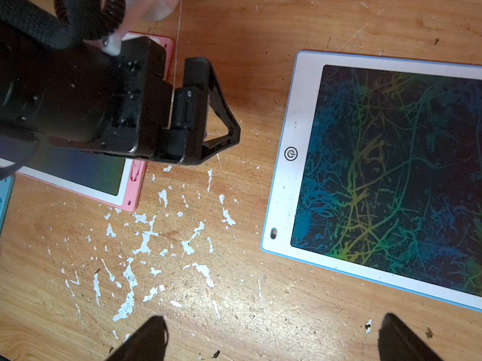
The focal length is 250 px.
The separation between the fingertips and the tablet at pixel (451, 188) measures 196 mm.
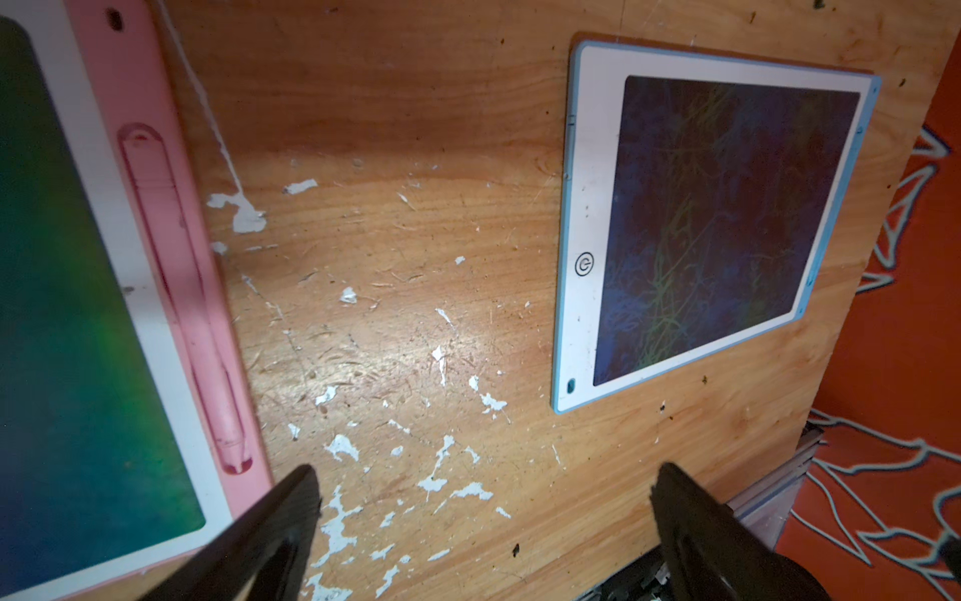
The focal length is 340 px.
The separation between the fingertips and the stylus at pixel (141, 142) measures 135 mm.
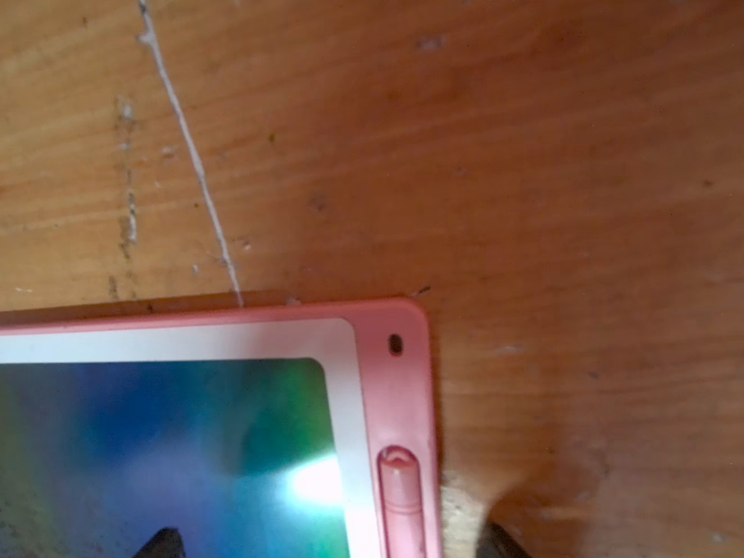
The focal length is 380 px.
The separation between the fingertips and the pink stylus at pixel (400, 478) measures 23 mm.
